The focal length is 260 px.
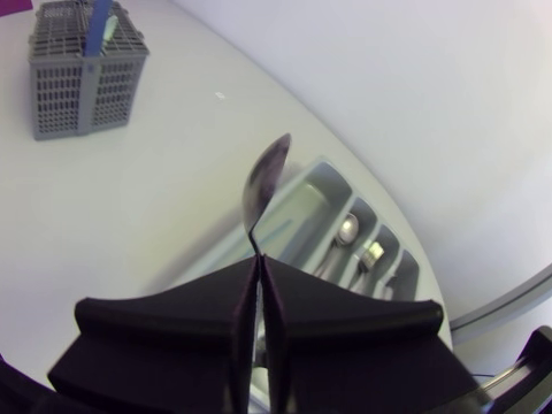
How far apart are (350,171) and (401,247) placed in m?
0.240

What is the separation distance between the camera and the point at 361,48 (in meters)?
0.551

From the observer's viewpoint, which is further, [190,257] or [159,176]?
[159,176]

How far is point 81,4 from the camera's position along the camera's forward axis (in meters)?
0.217

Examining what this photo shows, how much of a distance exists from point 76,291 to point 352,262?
0.357 metres

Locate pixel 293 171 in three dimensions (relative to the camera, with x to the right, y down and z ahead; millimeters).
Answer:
(32, -63, 469)

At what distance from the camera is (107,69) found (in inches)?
8.16

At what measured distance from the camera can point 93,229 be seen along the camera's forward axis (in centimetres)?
22.2

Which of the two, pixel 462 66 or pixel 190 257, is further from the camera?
pixel 462 66

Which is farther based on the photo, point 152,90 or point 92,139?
point 152,90

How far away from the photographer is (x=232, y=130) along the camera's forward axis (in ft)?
1.452

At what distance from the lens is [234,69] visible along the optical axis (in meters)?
0.591

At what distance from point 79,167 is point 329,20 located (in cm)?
65.9

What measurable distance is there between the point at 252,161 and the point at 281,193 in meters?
0.116

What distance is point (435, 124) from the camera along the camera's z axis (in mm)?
547

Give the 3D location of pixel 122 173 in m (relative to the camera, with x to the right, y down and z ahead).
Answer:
(-0.186, -0.040, 0.276)

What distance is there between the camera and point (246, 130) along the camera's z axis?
0.462 metres
